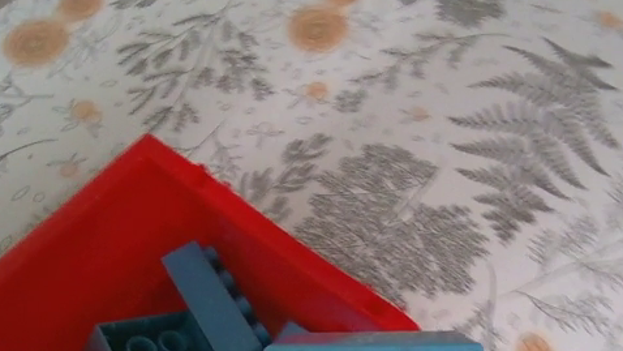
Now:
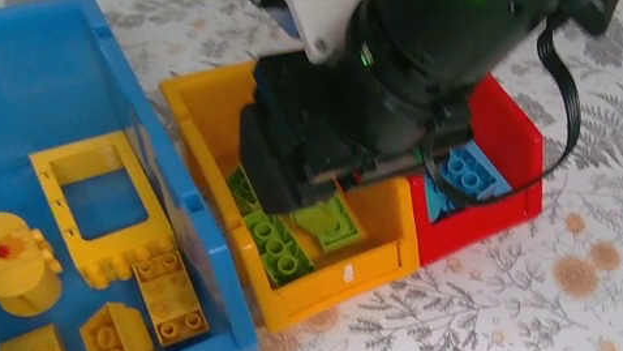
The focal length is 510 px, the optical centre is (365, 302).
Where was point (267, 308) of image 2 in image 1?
out of view
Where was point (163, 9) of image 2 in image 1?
out of view
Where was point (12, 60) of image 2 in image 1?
out of view
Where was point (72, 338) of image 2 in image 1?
out of view
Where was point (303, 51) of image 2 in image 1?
out of view
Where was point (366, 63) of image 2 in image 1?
out of view
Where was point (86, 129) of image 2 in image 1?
out of view
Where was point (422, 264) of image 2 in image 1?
out of view
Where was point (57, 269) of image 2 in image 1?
out of view
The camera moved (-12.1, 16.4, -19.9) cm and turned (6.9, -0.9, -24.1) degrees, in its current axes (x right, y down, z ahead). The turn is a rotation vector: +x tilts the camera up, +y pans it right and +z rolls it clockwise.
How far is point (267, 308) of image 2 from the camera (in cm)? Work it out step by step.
Match in image 1: out of view, so can't triangulate
Depth by eye ≈ 32.3 cm
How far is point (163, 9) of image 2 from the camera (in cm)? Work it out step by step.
Match in image 1: out of view, so can't triangulate
Depth by eye ≈ 47.3 cm
